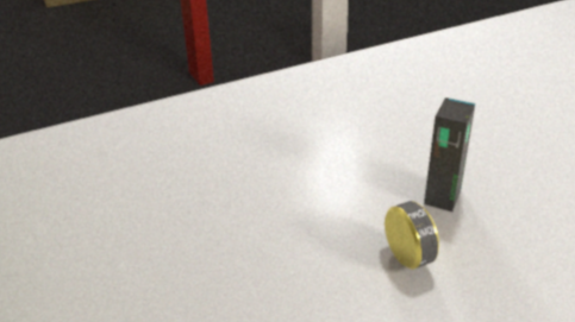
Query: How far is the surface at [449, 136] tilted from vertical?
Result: 0 degrees
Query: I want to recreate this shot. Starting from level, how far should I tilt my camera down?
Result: 36 degrees
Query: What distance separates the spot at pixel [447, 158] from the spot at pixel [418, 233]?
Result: 0.146 m
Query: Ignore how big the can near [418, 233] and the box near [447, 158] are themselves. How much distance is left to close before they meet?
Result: 0.079 m
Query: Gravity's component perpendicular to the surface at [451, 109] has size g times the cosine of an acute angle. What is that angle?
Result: 0 degrees
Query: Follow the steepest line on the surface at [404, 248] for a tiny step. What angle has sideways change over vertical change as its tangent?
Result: 0 degrees
